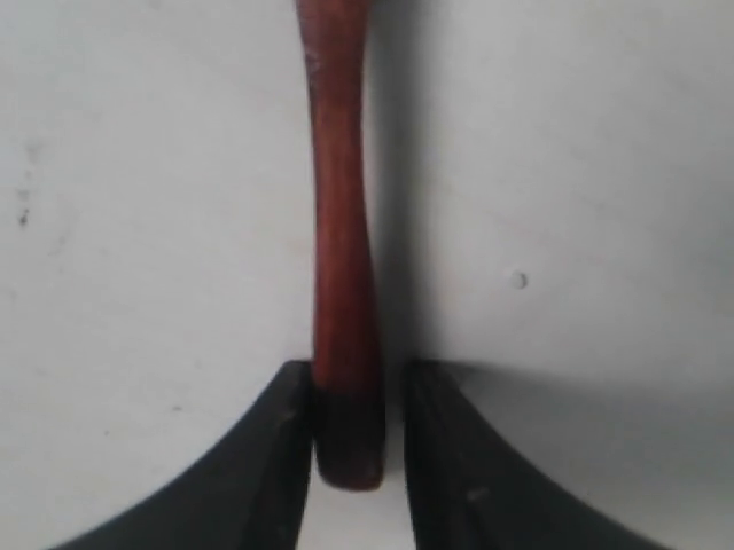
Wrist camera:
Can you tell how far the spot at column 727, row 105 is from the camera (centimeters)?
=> Around 9.4 cm.
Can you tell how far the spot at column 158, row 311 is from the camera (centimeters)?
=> Around 11.3 cm.
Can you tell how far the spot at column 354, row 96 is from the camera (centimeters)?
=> Around 8.8 cm.
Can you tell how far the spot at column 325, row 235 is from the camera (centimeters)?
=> Around 9.6 cm.
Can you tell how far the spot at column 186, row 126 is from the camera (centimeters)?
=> Around 9.5 cm.
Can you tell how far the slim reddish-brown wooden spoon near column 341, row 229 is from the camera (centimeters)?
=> Around 9.5 cm.
